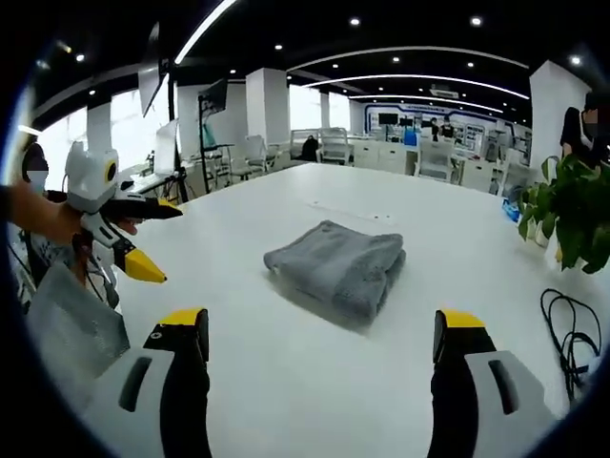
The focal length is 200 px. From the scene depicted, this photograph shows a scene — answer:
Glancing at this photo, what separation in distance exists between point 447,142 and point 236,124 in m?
4.643

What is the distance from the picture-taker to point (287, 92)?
424.1 centimetres

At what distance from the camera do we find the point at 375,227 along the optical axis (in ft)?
1.541

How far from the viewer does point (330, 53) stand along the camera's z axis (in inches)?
127.83

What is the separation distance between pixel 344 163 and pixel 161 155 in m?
2.542

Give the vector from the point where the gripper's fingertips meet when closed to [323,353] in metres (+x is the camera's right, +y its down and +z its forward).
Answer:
(-0.002, 0.097, 0.071)

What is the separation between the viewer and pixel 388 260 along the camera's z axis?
28.3 cm

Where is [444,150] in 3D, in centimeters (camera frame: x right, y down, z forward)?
(163.5, -91.7, 207.1)

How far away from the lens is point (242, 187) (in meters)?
0.856

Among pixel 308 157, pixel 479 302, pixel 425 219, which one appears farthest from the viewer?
pixel 308 157

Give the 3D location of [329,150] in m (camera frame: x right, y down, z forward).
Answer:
(0.204, -1.101, 2.945)

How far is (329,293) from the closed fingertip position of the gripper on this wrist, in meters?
0.128

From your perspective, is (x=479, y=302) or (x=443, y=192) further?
(x=443, y=192)

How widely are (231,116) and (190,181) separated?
10.374 feet

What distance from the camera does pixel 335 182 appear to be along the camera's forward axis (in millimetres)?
836

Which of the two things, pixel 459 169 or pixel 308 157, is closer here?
pixel 459 169

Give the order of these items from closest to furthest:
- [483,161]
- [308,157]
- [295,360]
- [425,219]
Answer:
[295,360] < [425,219] < [483,161] < [308,157]

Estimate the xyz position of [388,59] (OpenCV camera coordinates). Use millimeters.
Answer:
(1709, -3841, 3375)

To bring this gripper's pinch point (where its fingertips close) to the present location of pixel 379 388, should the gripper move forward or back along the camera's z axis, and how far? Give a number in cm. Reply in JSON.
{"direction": "forward", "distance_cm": 2.2}

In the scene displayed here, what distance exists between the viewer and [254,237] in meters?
0.450

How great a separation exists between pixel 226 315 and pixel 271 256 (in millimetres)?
122

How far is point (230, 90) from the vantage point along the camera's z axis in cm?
402.2

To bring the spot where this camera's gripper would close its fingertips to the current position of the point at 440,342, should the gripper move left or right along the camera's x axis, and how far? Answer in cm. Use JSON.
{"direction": "right", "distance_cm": 4.7}

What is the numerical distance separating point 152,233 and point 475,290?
824mm

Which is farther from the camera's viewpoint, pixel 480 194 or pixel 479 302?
pixel 480 194

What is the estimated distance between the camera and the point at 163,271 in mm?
325

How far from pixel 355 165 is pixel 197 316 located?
118.55 inches
